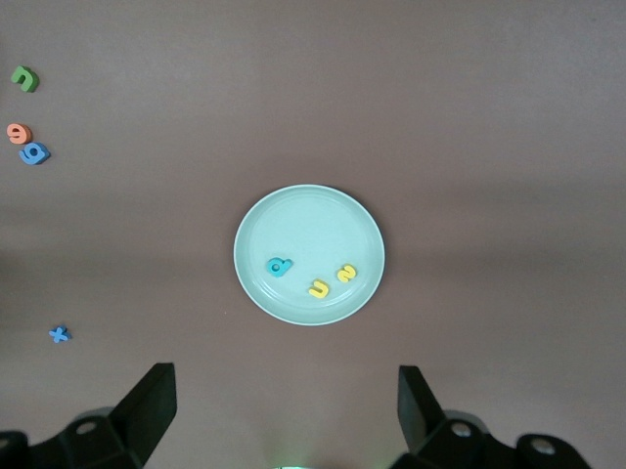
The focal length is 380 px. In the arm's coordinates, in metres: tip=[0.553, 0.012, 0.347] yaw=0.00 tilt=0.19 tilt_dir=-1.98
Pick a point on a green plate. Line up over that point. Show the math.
Green plate: pixel (323, 210)
Going straight down, the gripper lands at: (324, 205)
Error right in the image ≈ -0.001 m
Error up in the image ≈ -0.007 m
Image right, in the arm's axes = (cos(yaw), sin(yaw)) = (cos(0.00), sin(0.00)) = (1.000, 0.000)
Image up, in the arm's axes = (-sin(yaw), cos(yaw)) = (0.000, 1.000)
Move = error right * image right + error up * image up = -0.001 * (1.000, 0.000) + (-0.007) * (0.000, 1.000) = (-0.001, -0.007) m
Target = tip + move = (0.553, 0.012) + (-0.001, -0.007) = (0.552, 0.005) m
Distance to move = sqrt((-0.001)^2 + (-0.007)^2) = 0.007 m
Lined up before moving (within 0.02 m)? 0.007 < 0.02, so yes
